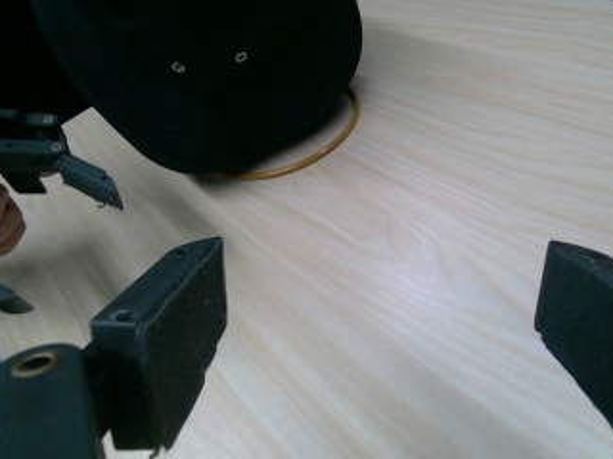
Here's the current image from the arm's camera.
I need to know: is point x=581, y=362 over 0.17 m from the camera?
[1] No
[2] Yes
1
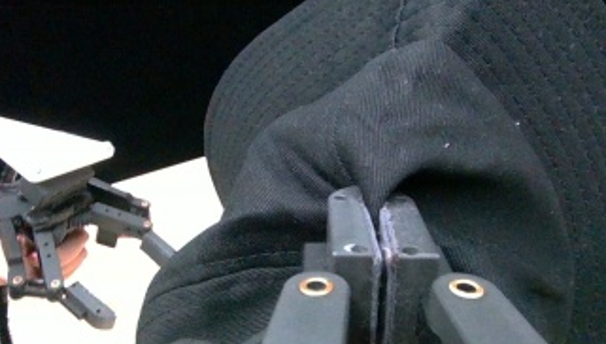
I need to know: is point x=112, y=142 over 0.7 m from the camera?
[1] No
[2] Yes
2
